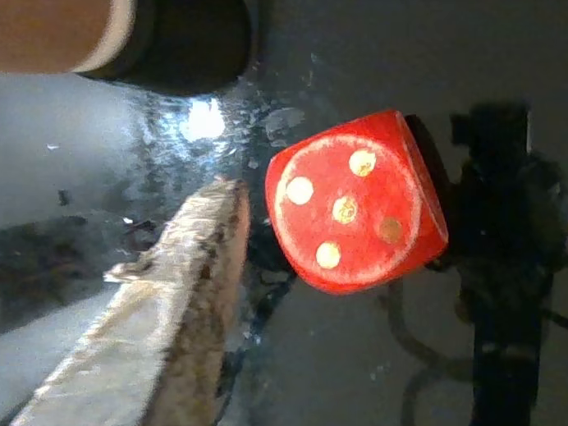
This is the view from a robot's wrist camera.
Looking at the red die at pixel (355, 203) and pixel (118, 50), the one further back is pixel (118, 50).
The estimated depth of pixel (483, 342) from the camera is 21.1 cm.
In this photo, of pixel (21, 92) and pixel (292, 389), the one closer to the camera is pixel (292, 389).
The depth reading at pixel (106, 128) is 26.8 cm.
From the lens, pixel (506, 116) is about 20.0 cm away.
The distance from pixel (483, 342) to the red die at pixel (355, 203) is 9.3 cm.
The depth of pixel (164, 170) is 25.9 cm.
